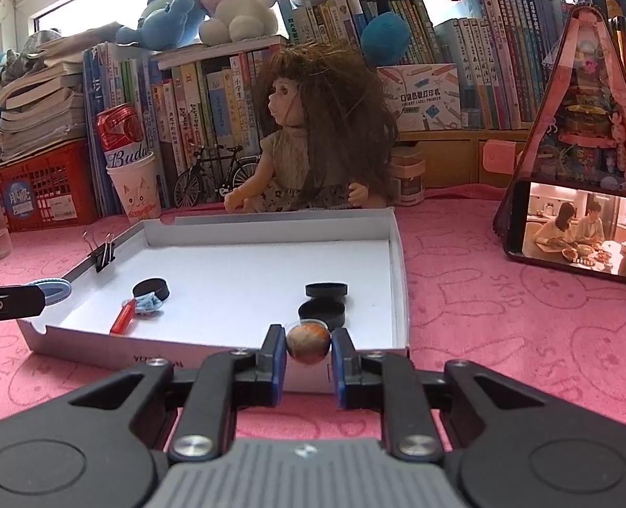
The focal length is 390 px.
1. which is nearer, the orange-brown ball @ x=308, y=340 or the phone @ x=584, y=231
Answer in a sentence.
Checking the orange-brown ball @ x=308, y=340 against the phone @ x=584, y=231, the one with less depth is the orange-brown ball.
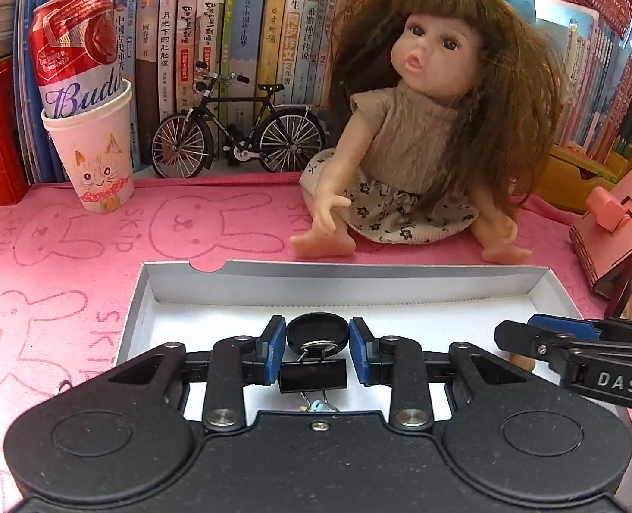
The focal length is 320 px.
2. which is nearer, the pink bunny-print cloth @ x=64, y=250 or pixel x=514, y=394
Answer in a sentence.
Checking the pink bunny-print cloth @ x=64, y=250 against pixel x=514, y=394, the one with less depth is pixel x=514, y=394.
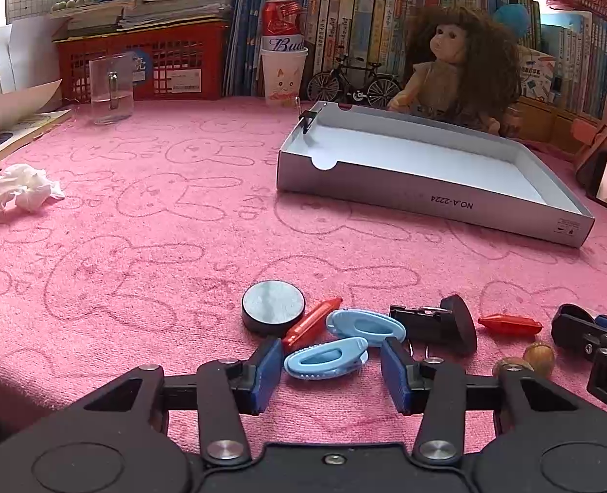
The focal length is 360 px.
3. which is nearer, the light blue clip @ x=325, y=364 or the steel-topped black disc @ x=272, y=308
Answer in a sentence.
Checking the light blue clip @ x=325, y=364 against the steel-topped black disc @ x=272, y=308, the one with less depth is the light blue clip.
